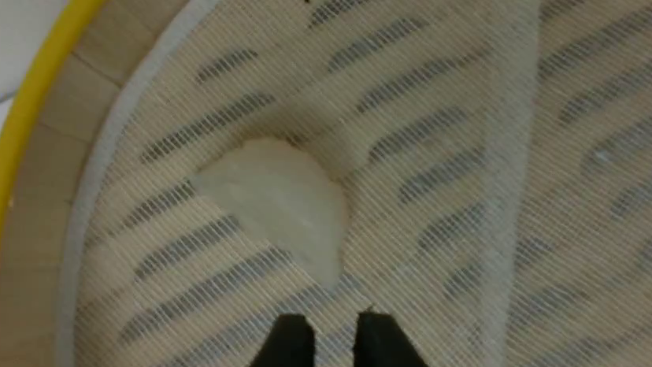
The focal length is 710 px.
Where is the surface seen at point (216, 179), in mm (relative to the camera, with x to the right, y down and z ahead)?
(-28, -1, 182)

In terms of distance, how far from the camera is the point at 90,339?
18.0 centimetres

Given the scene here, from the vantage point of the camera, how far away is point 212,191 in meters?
0.182

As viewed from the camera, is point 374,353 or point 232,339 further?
point 232,339

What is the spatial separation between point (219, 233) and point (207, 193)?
11mm

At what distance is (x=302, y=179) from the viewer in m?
0.180

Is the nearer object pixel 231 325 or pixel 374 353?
pixel 374 353

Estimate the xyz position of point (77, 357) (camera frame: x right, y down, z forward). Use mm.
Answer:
(-63, 44, 179)

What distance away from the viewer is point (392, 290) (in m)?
0.182

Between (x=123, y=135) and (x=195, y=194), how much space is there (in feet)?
0.083

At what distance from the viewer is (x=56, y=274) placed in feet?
0.583

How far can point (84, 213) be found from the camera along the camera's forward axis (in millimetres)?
181

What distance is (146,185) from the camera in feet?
0.599

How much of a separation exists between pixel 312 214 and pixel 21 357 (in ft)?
0.262

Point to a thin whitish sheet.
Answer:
[638,134]

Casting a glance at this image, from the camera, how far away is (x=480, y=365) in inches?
7.17
